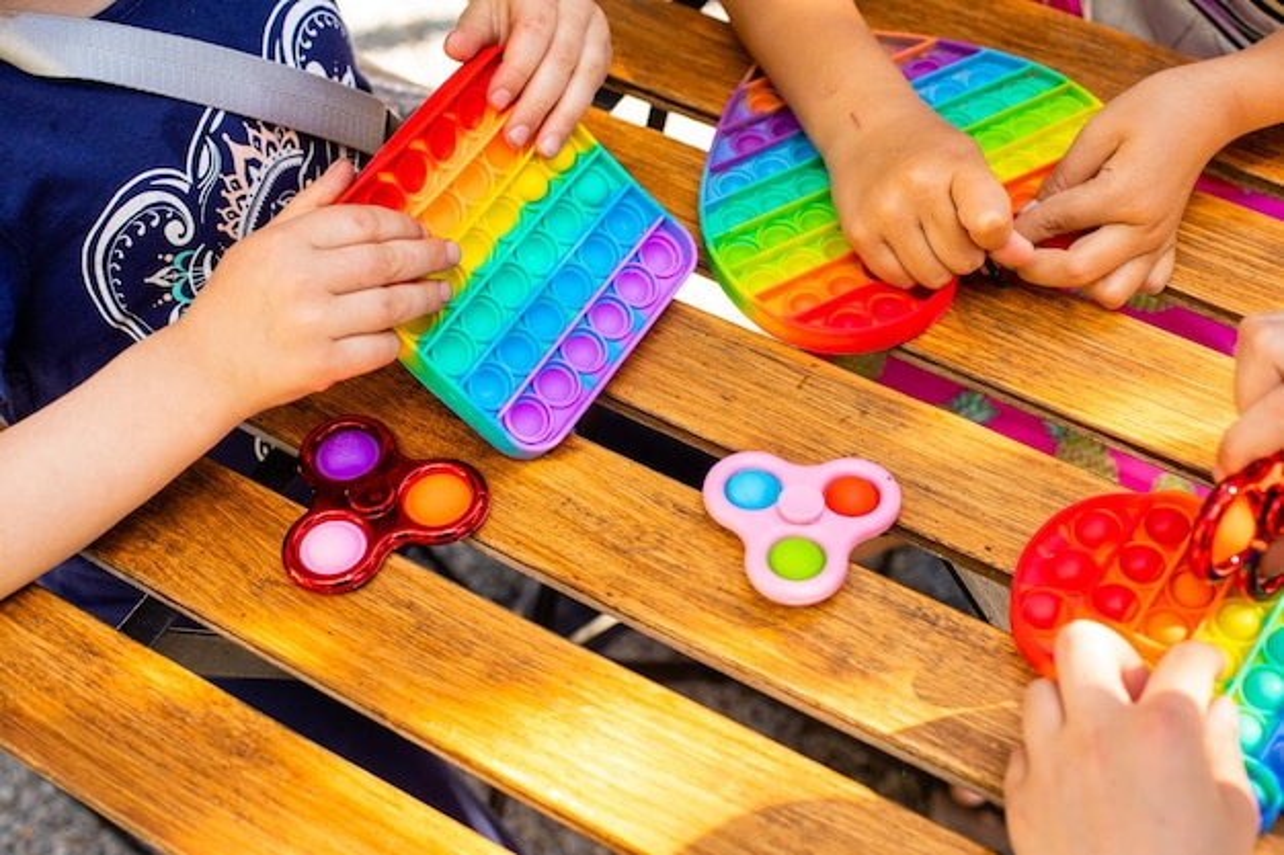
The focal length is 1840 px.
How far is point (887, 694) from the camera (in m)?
0.59
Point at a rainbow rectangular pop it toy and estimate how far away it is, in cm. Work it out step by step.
Location: (526, 265)
Edge pixels: (456, 72), (579, 417)
Size in the image = √((579 - 456)² + (417 - 72)²) = 366 px
True size ≈ 13.0 cm
Distance = focal length · true size / size in the image = 1840 · 13.0 / 366 = 65.4 cm
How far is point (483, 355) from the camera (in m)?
0.64
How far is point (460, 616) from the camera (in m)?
0.62
